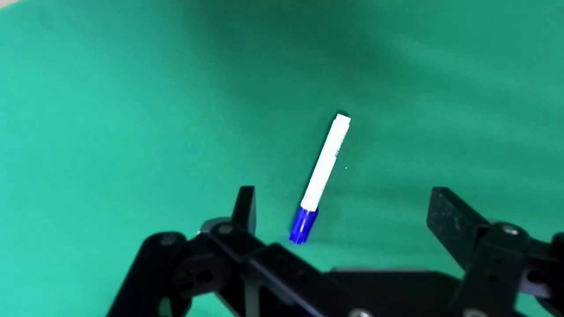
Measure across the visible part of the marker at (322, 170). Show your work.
True size ≈ 13.3 cm
Edge pixels: (296, 243), (343, 115)
Apparent size = √((343 − 296)² + (243 − 115)²) = 136 px
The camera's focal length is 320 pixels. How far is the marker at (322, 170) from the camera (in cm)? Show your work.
Distance from the camera = focal length × true size ÷ apparent size = 320 × 13.3 ÷ 136 = 31.3 cm
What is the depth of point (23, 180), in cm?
31.5
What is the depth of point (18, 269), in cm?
33.4
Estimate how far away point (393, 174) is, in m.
0.317
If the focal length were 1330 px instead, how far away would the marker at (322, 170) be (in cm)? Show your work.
Distance from the camera = focal length × true size ÷ apparent size = 1330 × 13.3 ÷ 136 = 130.1 cm
